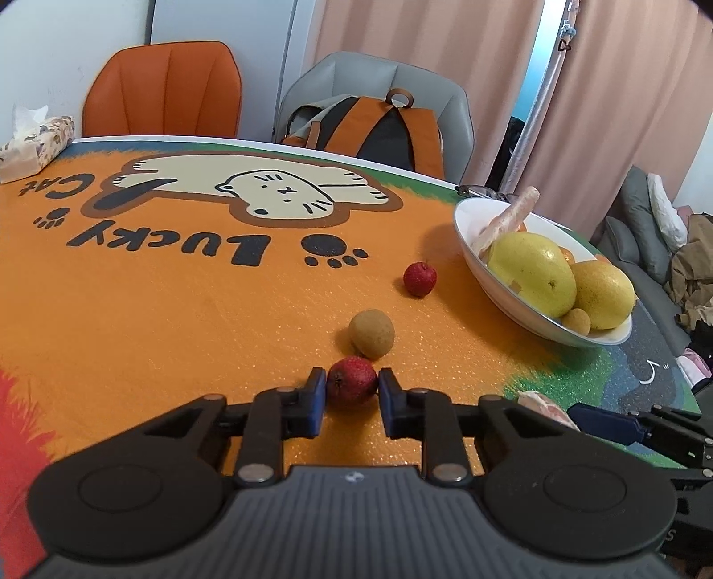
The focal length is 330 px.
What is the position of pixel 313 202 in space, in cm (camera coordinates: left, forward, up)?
(4.0, 31.5, 9.3)

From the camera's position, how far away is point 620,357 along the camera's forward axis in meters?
0.248

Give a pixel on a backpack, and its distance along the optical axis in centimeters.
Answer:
(378, 125), 64.0 centimeters

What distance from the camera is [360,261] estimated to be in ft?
0.851

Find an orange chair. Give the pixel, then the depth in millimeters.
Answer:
(163,89), 694 millimeters

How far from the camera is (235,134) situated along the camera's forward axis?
810 millimetres

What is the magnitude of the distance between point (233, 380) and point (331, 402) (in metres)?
0.052

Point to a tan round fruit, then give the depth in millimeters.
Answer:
(371, 333), 181 millimeters

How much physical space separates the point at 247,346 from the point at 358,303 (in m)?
0.081

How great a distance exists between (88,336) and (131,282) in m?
0.052

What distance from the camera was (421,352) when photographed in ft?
0.665

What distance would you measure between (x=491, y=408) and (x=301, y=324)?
0.434 ft

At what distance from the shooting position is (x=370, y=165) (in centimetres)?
43.4

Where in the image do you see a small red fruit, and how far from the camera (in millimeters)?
(353, 381), 142 millimeters

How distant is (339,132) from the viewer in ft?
2.032

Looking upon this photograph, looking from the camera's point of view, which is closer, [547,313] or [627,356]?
[547,313]

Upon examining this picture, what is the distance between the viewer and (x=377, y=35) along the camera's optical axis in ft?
3.479

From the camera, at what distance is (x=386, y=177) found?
1.335ft

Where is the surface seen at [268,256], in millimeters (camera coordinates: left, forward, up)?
(63, 239, 30)

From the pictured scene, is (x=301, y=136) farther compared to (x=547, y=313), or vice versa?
(x=301, y=136)

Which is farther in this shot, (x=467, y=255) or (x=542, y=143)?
(x=542, y=143)
